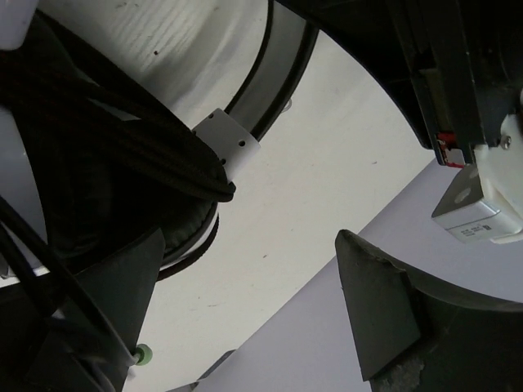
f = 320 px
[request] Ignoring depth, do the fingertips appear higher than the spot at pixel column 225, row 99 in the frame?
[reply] No.
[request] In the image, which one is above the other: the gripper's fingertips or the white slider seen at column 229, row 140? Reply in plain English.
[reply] The white slider seen at column 229, row 140 appears above the gripper's fingertips in the image.
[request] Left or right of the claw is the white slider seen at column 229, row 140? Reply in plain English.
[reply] The white slider seen at column 229, row 140 lies to the gripper's left.
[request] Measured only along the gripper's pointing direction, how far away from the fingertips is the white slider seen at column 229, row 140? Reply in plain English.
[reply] The approach depth from the fingertips to the white slider seen at column 229, row 140 is about 6.8 cm.
